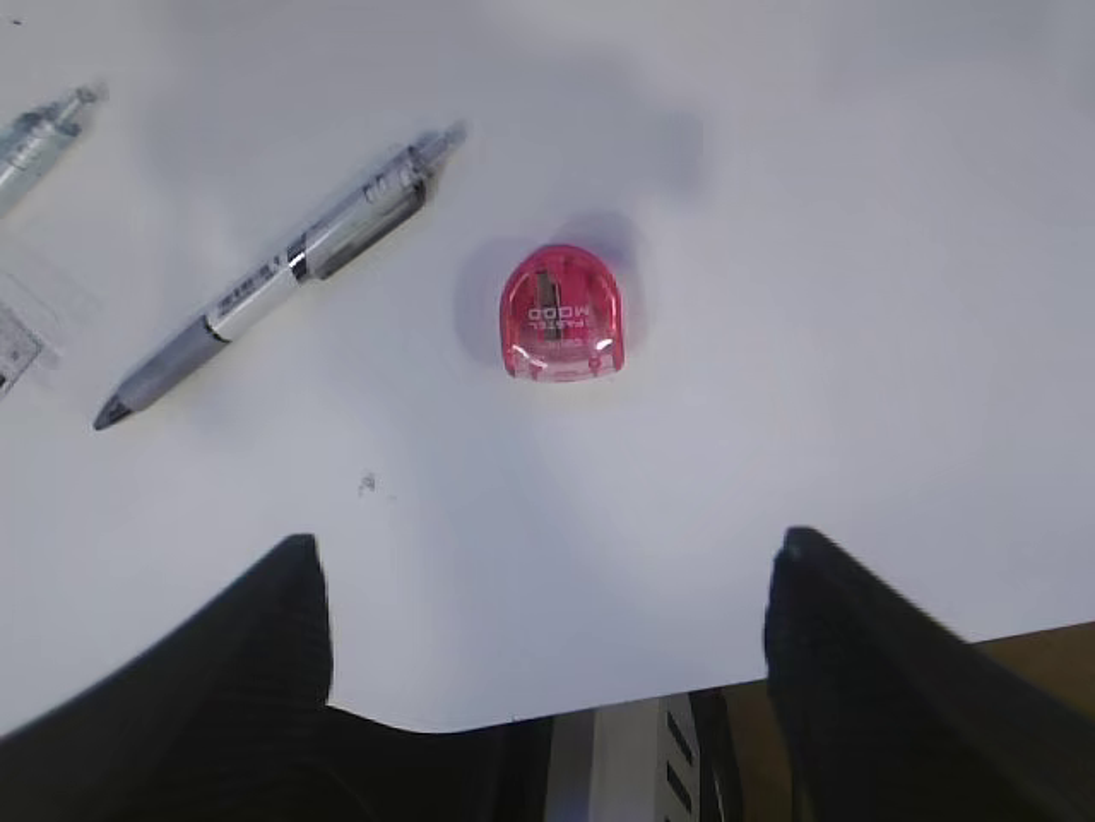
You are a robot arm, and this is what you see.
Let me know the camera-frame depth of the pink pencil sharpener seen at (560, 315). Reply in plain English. In this image, the depth of the pink pencil sharpener seen at (560, 315) is roughly 9.6 inches.
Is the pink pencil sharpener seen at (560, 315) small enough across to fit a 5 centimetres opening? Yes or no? Yes
